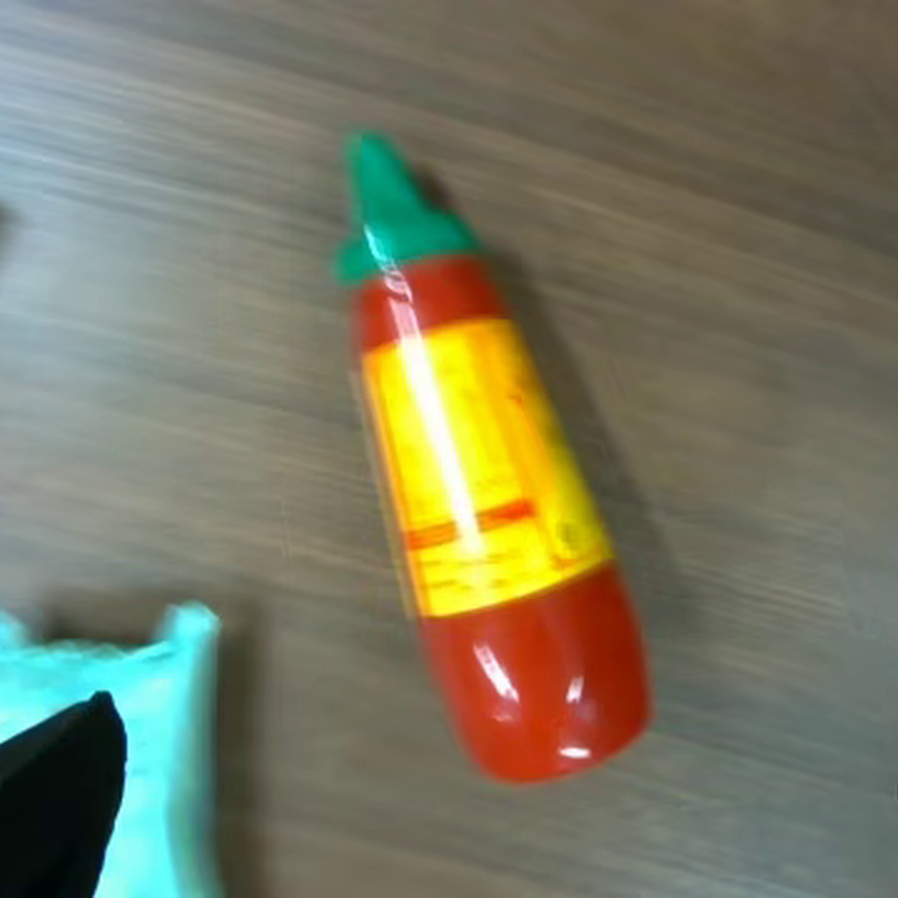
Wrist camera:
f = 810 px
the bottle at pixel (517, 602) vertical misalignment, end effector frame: Down: 5.8 centimeters.
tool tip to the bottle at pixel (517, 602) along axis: 11.0 centimeters.
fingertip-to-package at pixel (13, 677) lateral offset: Left: 15.0 centimeters.
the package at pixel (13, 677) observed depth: 23.9 centimeters.
